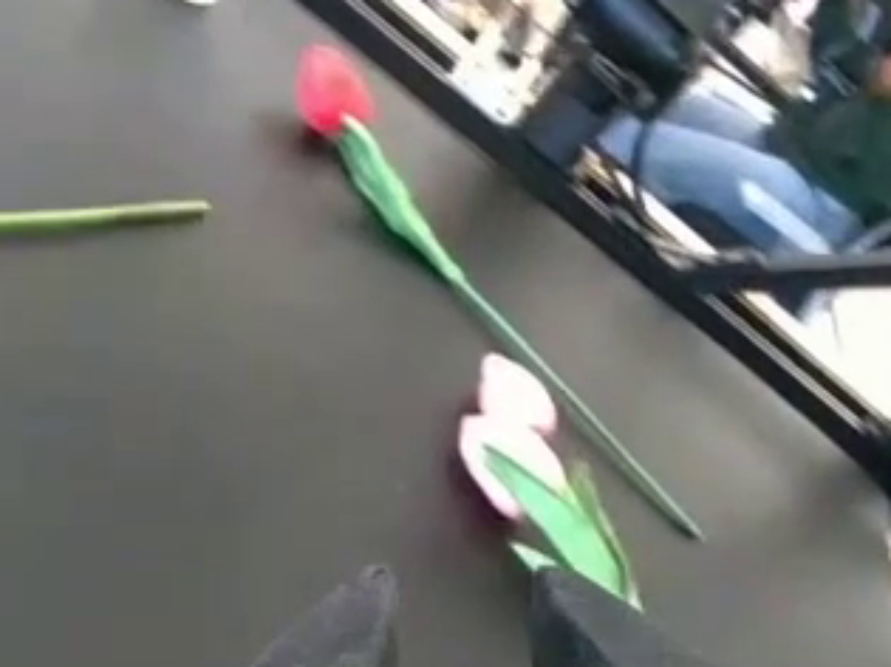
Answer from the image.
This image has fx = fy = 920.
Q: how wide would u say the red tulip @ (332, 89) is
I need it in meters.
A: Best guess: 0.039 m.
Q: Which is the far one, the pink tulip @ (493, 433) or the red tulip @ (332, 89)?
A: Looks like the red tulip.
